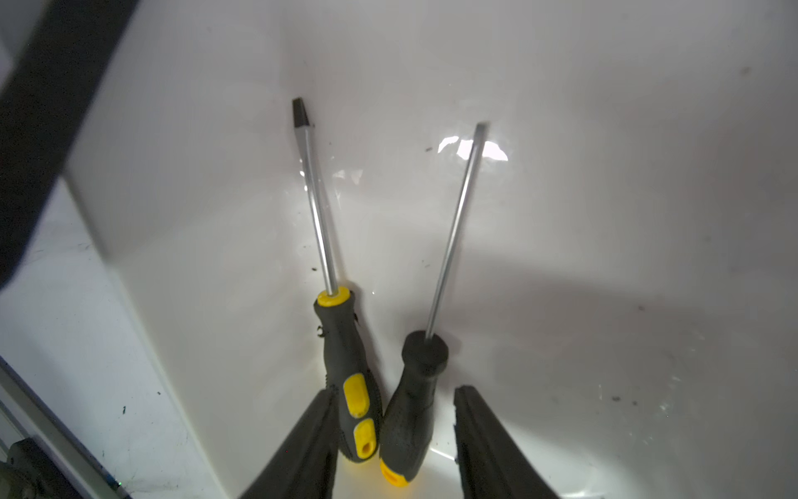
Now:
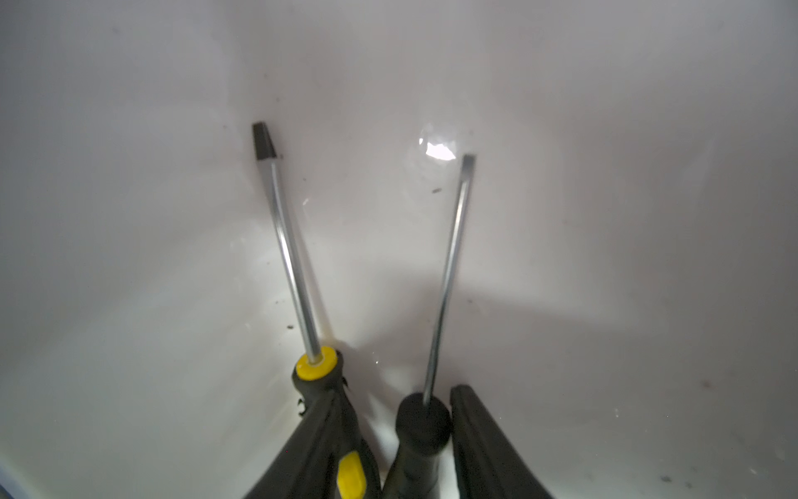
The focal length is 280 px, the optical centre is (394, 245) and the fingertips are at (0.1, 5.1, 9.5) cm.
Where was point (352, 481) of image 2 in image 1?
[357, 397]
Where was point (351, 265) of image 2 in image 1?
[369, 220]
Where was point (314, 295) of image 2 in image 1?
[333, 244]
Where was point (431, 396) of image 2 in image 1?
[432, 334]
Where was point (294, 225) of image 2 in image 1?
[320, 181]
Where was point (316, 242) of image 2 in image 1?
[337, 197]
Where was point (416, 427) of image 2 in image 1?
[419, 353]
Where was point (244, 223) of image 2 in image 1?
[281, 179]
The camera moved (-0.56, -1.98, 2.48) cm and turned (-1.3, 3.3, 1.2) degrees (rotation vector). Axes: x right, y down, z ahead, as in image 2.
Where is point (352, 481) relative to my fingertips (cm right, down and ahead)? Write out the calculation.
Match in image 1: (357, 397)
Lens distortion: small
Without the rotation = (357, 397) rotated by (1.3, -3.3, -1.2) degrees = (344, 391)
Shift in y = 391 - 481 = -90 px
Pixels from centre = 391 - 245 = 146 px
Depth = (focal length * move down - pixels from centre * move ahead) / shift = (280 * (-1.98) - 146 * 2.48) / (-90) = (-554.4 - 362.08) / (-90) = -916.48 / (-90) = 10.2 cm
Right of the camera ≈ -1.5 cm
Down from the camera ≈ 8.0 cm
From the fingertips = (right, down, depth) - fingertips = (-1.5, 8.0, 10.2) - (0.1, 5.1, 9.5) = (-1.6, 2.9, 0.7) cm
Would the fingertips close on that exact spot? no
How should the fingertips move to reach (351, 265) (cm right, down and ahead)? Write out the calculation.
Match in image 1: (369, 220)
Lens distortion: small
Without the rotation = (369, 220) rotated by (1.3, -3.3, -1.2) degrees = (352, 214)
Shift in y = 214 - 265 = -51 px
Pixels from centre = 214 - 245 = -31 px
Depth = (focal length * move down - pixels from centre * move ahead) / shift = (280 * (-1.98) - (-31) * 2.48) / (-51) = (-554.4 - (-76.88)) / (-51) = -477.52 / (-51) = 9.4 cm
Right of the camera = (x - centre x) * depth / focal length = (351 - 394) * 9.4 / 280 = -1.4 cm
Down from the camera = (y - centre y) * depth / focal length = (265 - 245) * 9.4 / 280 = 0.7 cm
From the fingertips = (right, down, depth) - fingertips = (-1.4, 0.7, 9.4) - (0.1, 5.1, 9.5) = (-1.5, -4.4, -0.1) cm
Would the fingertips close on that exact spot? no
